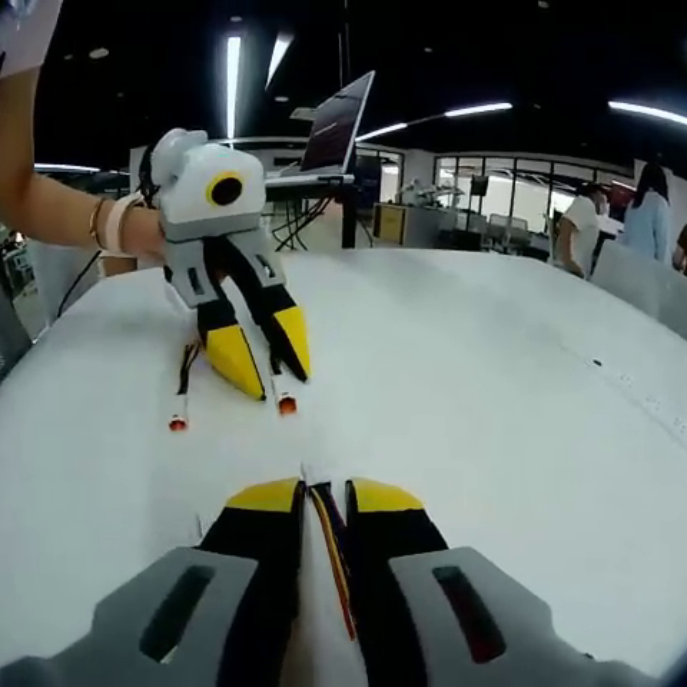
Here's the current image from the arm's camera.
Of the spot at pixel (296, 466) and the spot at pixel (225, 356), the spot at pixel (225, 356) is higher.
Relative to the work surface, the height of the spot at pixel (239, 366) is 0.019 meters.
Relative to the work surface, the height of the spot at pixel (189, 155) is 0.151 meters.
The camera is 0.118 meters above the work surface.
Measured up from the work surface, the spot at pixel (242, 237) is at 0.082 meters.
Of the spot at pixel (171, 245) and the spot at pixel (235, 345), the spot at pixel (171, 245) is higher.
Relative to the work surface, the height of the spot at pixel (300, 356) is 0.015 meters.
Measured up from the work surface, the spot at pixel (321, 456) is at 0.000 meters.
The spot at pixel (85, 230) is 0.108 meters above the work surface.
